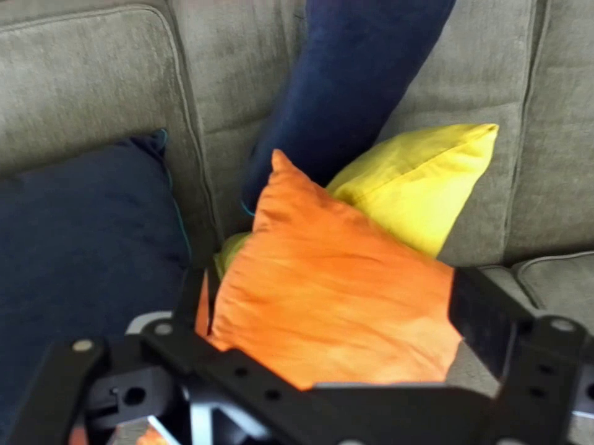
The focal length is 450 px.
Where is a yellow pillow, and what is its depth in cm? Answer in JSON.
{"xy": [406, 183], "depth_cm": 58.1}
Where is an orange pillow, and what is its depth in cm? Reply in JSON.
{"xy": [331, 303], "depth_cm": 49.7}
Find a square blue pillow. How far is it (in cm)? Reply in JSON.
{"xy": [48, 251], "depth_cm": 59.9}
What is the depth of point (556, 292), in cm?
82.8
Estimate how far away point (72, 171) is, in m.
0.663
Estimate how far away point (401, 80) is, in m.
0.612
